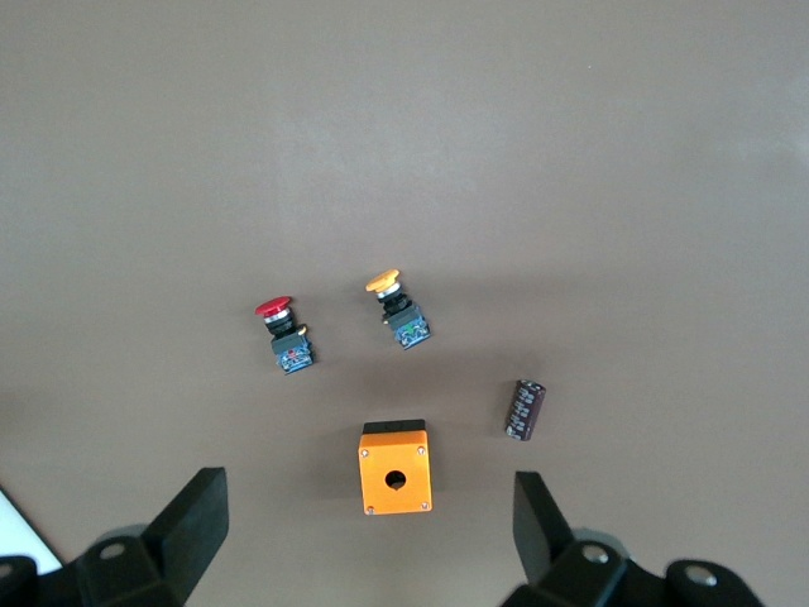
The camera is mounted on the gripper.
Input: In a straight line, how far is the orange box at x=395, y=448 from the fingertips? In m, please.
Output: 0.351 meters.
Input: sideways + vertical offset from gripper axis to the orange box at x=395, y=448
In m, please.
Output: Right: 0.001 meters; down: 0.126 meters.
